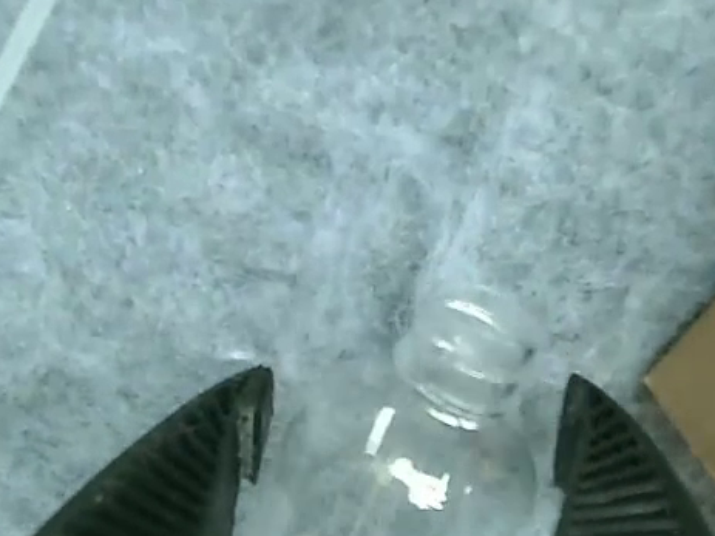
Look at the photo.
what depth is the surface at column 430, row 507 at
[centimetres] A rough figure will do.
14 centimetres.
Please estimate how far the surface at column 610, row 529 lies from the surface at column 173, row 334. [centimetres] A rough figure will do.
8 centimetres.
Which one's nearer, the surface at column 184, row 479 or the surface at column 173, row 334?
The surface at column 184, row 479.
